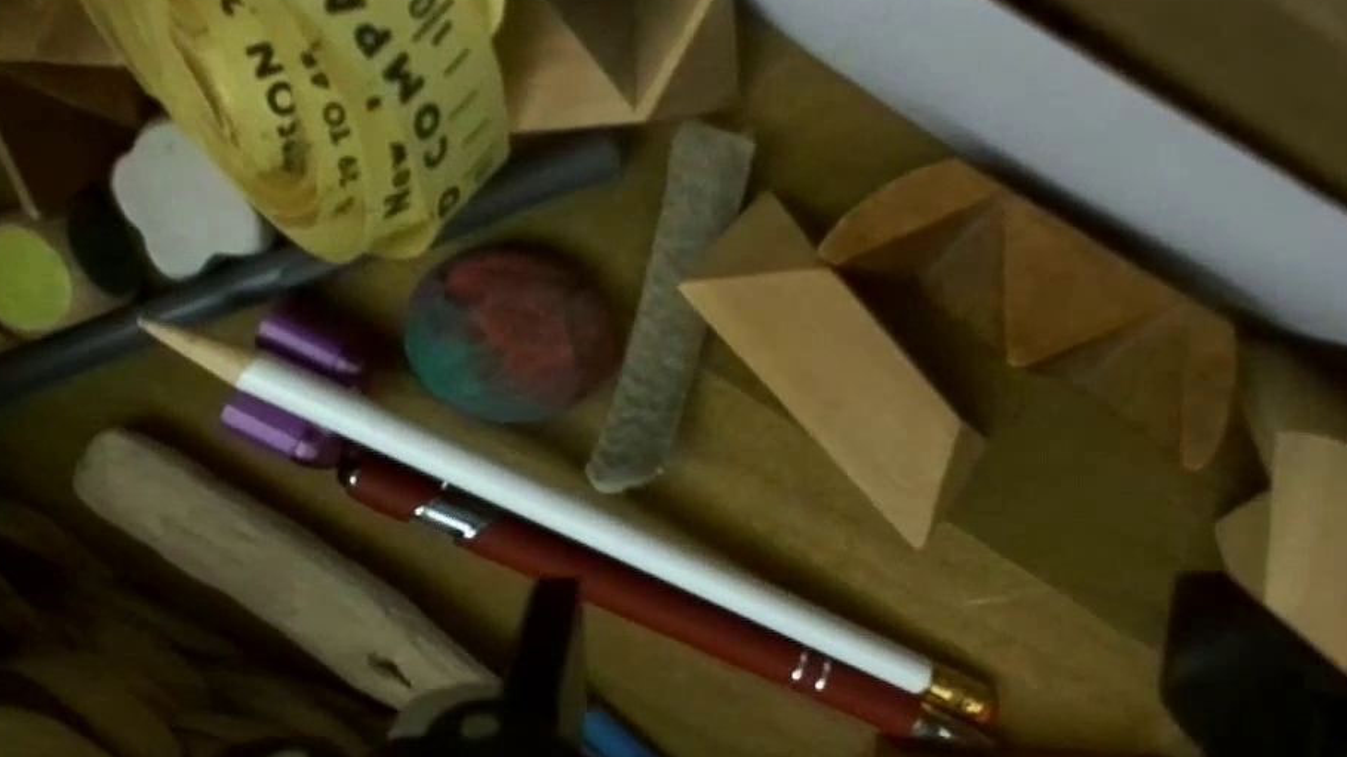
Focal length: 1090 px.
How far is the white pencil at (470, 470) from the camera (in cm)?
20.8
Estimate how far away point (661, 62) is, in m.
0.17
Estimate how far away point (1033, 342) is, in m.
0.19
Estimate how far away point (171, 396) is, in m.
0.21
